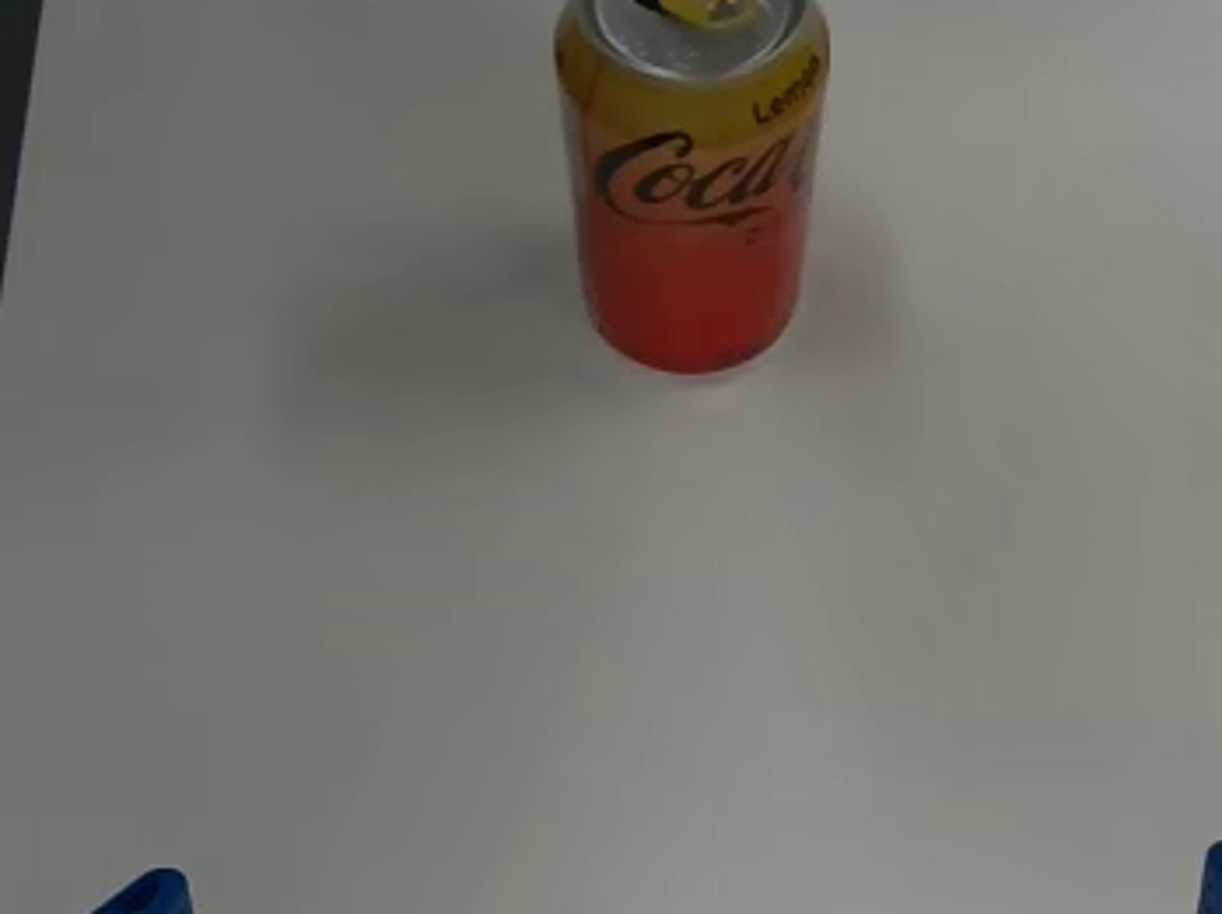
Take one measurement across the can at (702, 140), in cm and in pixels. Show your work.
Physical size: about 5.9 cm
Edges: (568, 140), (817, 140)
Size in the image = 817 - 568 = 249 px
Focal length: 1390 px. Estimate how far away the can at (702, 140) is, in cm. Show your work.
Depth = focal length * physical size / size in the image = 1390 * 5.9 / 249 = 32.9 cm
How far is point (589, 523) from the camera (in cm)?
38.1
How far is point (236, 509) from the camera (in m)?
0.377
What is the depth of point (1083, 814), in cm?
35.2
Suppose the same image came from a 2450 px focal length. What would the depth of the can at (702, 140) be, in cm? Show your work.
Depth = focal length * physical size / size in the image = 2450 * 5.9 / 249 = 58.1 cm
